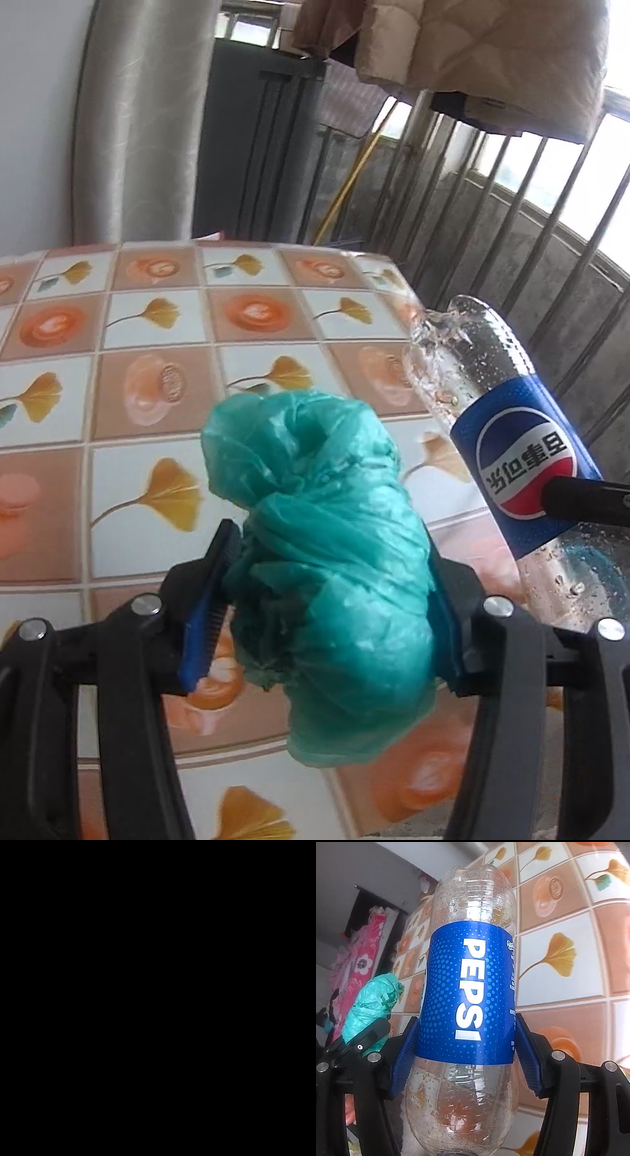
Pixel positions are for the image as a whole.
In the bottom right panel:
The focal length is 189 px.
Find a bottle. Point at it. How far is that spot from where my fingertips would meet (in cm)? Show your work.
Where the fingertips would meet: at (469, 1025), depth ≈ 12.9 cm
Bottle: at (469, 987), depth ≈ 9.7 cm
Ahead = object depth − fingertip depth = 9.7 − 12.9 = -3.2 cm
Right of the fingertips ≈ 0.0 cm
Down from the fingertips ≈ -2.9 cm
Straight-line distance = √(ahead² + right² + down²) = √((-3.2)² + 0.0² + (-2.9)²) = 4.3 cm
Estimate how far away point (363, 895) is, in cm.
203.7
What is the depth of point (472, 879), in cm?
12.4
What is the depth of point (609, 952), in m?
0.136
